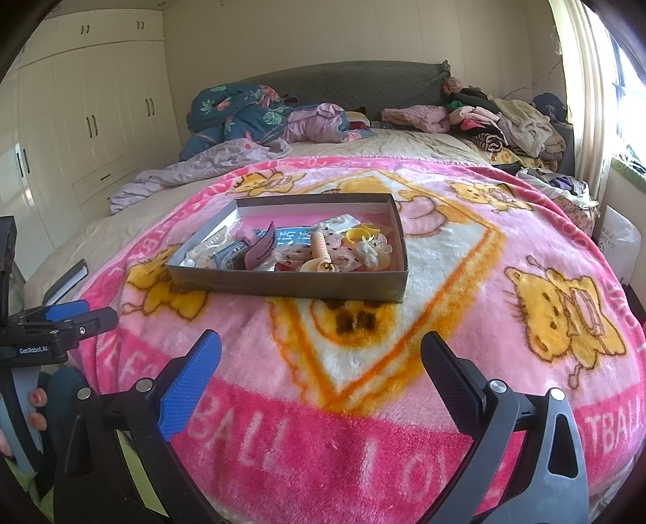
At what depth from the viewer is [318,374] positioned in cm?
20.6

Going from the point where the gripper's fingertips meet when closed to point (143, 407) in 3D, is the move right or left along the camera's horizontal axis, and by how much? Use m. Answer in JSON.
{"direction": "left", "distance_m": 0.056}

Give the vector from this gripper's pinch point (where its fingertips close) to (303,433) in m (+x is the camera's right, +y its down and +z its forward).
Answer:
(-0.015, 0.096, 0.034)

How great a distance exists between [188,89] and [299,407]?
316.8cm

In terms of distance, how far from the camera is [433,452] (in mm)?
133

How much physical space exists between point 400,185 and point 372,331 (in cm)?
42.5

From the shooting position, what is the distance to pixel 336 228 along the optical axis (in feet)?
1.174

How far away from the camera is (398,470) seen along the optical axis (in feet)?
0.421

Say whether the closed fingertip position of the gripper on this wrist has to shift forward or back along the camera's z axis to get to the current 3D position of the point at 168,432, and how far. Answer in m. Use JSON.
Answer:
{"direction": "back", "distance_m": 0.075}

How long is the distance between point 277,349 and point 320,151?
0.984 m

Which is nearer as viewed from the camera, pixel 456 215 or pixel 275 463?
pixel 275 463

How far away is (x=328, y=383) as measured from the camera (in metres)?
0.197

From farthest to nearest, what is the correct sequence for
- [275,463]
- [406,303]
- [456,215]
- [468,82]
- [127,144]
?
1. [127,144]
2. [468,82]
3. [456,215]
4. [406,303]
5. [275,463]

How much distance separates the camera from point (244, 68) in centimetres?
183.7

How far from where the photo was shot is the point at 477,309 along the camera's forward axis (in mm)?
224

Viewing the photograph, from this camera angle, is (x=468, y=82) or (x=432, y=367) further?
(x=468, y=82)

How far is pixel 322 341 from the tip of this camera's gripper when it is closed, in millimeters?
110

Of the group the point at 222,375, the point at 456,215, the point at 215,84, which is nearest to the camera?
the point at 222,375

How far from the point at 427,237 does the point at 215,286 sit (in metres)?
0.308

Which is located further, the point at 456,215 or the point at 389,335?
the point at 456,215

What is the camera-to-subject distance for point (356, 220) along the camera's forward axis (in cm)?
38.2

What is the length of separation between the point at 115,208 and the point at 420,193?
119.0cm

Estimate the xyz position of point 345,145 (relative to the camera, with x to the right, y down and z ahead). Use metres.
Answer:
(0.122, -0.596, 1.128)

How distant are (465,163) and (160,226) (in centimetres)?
94.2

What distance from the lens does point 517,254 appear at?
292 millimetres

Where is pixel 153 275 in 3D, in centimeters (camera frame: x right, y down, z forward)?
(-26.8, 1.7, 33.4)

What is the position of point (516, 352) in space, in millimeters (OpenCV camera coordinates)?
(192, 85, 175)
